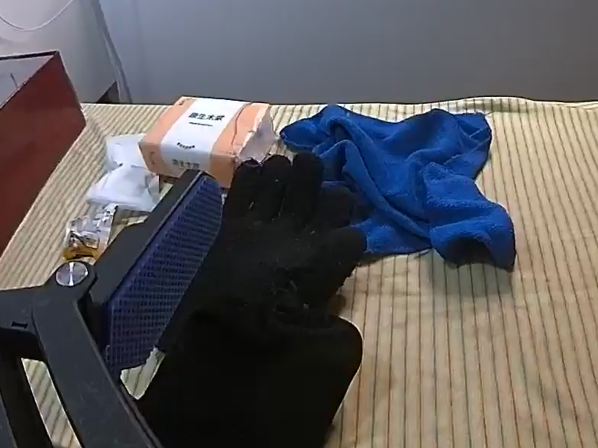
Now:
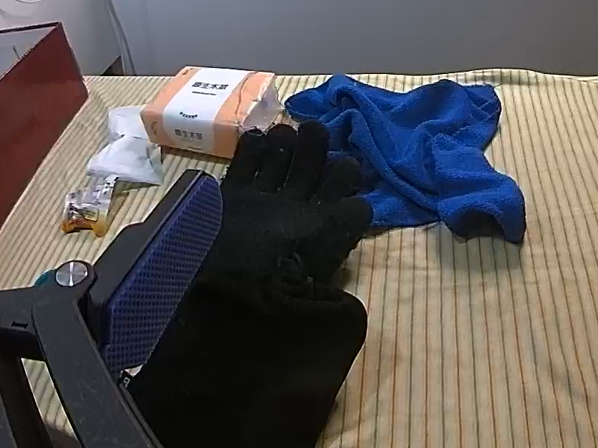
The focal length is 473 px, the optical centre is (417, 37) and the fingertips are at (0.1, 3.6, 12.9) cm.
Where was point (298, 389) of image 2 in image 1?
[295, 411]
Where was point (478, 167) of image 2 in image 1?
[469, 195]
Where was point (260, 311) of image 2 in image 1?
[257, 337]
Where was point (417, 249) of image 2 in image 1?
[410, 276]
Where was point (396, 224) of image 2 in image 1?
[389, 252]
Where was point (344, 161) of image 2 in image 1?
[338, 191]
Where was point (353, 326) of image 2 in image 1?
[349, 351]
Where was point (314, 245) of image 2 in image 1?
[308, 274]
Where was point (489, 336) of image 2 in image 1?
[480, 358]
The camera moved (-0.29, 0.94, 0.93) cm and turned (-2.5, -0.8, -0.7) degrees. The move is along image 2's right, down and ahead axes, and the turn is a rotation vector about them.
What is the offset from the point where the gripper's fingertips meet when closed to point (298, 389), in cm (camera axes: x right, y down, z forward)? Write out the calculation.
In image 1: (295, 411)
Lens distortion: too large to triangulate
Estimated depth ≈ 18.3 cm
Right of the camera ≈ -6.0 cm
Down from the camera ≈ 17.7 cm
Offset = (right, down, depth) - fingertips = (-6.0, 17.7, 18.3) - (0.1, 3.6, 12.9) = (-6.1, 14.1, 5.4) cm
Between the fingers? no
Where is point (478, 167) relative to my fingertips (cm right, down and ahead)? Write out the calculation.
In image 1: (469, 195)
Lens distortion: small
Corrected for the turn = (469, 195) rotated by (2.5, 0.8, 0.7) degrees = (473, 173)
Parallax in y = 173 - 167 = 6 px, too small to triangulate
Estimated depth ≈ 34.8 cm
Right of the camera ≈ 4.6 cm
Down from the camera ≈ 9.9 cm
Offset = (right, down, depth) - fingertips = (4.6, 9.9, 34.8) - (0.1, 3.6, 12.9) = (4.5, 6.3, 21.9) cm
Between the fingers? no
